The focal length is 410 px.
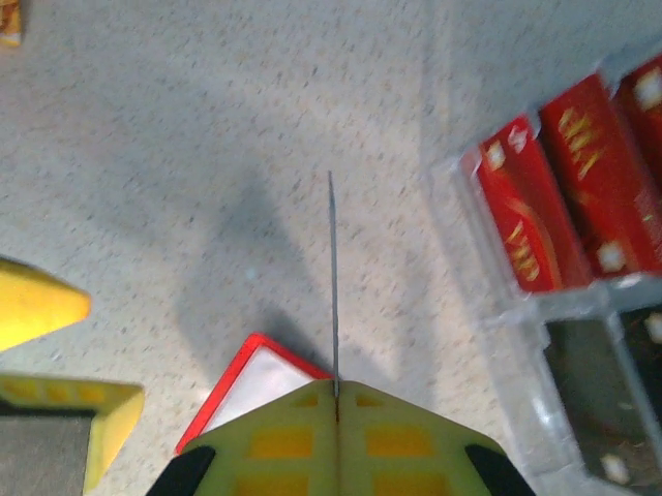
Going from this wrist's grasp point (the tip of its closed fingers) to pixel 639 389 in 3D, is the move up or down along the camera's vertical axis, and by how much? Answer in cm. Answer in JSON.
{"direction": "down", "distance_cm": 2.5}

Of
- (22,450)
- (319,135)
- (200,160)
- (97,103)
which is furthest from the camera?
(97,103)

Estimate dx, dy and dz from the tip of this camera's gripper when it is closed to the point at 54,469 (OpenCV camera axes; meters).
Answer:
(-0.096, 0.039, 0.043)

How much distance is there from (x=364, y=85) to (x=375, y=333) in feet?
0.56

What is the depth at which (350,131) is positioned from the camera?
279 millimetres

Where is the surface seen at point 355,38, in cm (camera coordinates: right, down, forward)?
(1.6, -14.9, 28.0)

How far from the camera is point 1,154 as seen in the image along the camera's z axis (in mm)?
354

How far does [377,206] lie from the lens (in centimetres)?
27.3

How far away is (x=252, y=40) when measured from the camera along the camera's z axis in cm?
29.9

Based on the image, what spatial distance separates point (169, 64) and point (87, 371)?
0.26m

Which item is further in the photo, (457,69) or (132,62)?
(132,62)

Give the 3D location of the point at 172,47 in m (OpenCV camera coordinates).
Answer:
(-0.126, -0.161, 0.315)

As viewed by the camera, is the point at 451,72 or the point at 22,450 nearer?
the point at 22,450

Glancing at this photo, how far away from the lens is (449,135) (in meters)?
0.26

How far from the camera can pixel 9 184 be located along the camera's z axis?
1.151ft

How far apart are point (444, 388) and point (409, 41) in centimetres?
23.0

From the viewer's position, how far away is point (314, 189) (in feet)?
0.93

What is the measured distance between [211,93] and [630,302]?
11.58 inches

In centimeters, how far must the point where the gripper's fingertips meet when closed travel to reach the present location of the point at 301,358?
19.5

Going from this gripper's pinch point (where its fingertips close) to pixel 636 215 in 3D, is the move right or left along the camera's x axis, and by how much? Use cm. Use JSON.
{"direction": "right", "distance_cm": 12.0}

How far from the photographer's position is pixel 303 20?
0.951ft

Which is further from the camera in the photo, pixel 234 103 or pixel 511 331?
pixel 234 103

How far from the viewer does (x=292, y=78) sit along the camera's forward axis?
0.953 ft

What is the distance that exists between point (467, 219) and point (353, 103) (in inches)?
4.35

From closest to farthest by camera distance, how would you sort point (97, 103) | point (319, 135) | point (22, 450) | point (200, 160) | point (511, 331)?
point (22, 450)
point (511, 331)
point (319, 135)
point (200, 160)
point (97, 103)

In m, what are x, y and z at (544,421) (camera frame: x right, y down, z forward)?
(0.129, 0.103, 0.244)

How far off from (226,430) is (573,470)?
0.26 metres
